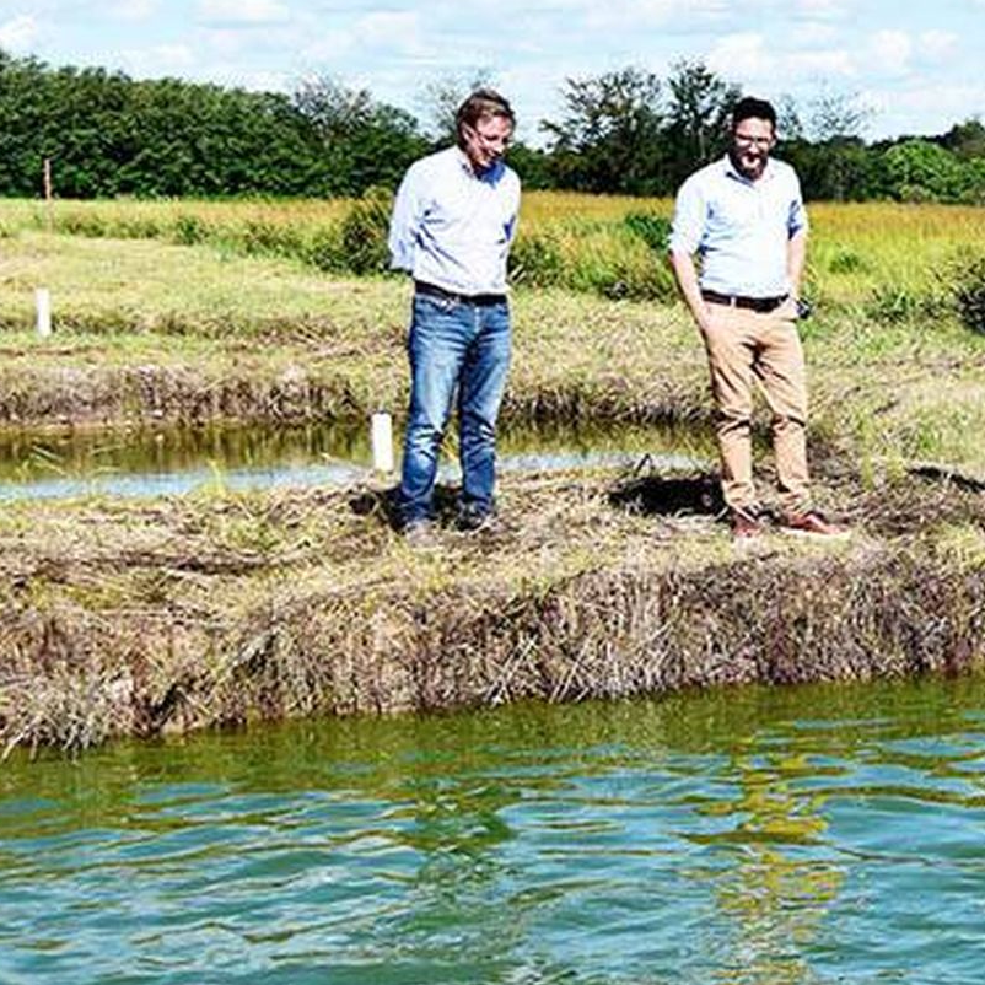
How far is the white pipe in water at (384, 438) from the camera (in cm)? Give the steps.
Endpoints: (379, 412), (384, 473)
True span ≈ 34.2 cm
Apparent span = √((384 - 379)² + (473 - 412)²) = 61 px
Focal length ≈ 2240 px
Depth = focal length · true span / apparent span = 2240 · 34.2 / 61 = 1255.9 cm
